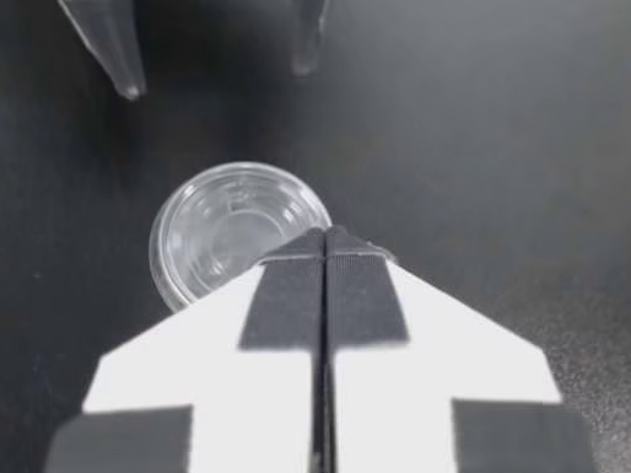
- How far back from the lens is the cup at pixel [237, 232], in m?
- Approximately 0.211 m.
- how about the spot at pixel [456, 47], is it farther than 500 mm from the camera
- No.
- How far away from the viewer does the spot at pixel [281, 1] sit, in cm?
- 24.5 cm or so.
